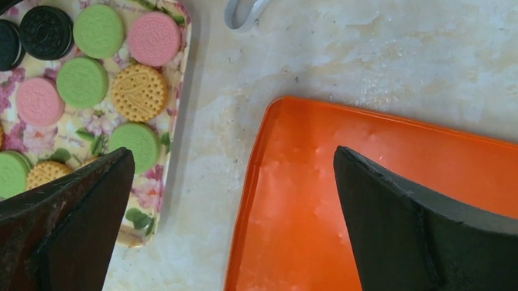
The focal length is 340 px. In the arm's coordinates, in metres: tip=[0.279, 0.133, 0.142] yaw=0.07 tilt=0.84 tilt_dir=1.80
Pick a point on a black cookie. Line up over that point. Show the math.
Black cookie: pixel (45, 28)
Where the gripper would land: (261, 127)
Gap right in the image ≈ -0.184 m
Gap up in the image ≈ 0.081 m
Image right, in the arm's axes = (cos(yaw), sin(yaw)) = (cos(0.07), sin(0.07)) = (0.998, 0.070)
Image up, in the arm's axes = (-sin(yaw), cos(yaw)) = (-0.070, 0.998)
Move = gap right × image right + gap up × image up = -0.184 × (0.998, 0.070) + 0.081 × (-0.070, 0.998) = (-0.189, 0.068) m
Goal = tip + move = (0.279, 0.133) + (-0.189, 0.068) = (0.090, 0.201) m
Length of the move = √((-0.189)² + 0.068²) = 0.201 m
Lined up to begin with (within 0.02 m)? 0.201 ≥ 0.02, so no
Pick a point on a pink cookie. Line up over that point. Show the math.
Pink cookie: pixel (154, 35)
Where the gripper would land: (261, 127)
Gap right in the image ≈ -0.089 m
Gap up in the image ≈ 0.074 m
Image right, in the arm's axes = (cos(yaw), sin(yaw)) = (cos(0.07), sin(0.07)) = (0.998, 0.070)
Image up, in the arm's axes = (-sin(yaw), cos(yaw)) = (-0.070, 0.998)
Move = gap right × image right + gap up × image up = -0.089 × (0.998, 0.070) + 0.074 × (-0.070, 0.998) = (-0.094, 0.068) m
Goal = tip + move = (0.279, 0.133) + (-0.094, 0.068) = (0.185, 0.201) m
Length of the move = √((-0.094)² + 0.068²) = 0.116 m
Lined up to begin with (within 0.02 m)? 0.116 ≥ 0.02, so no
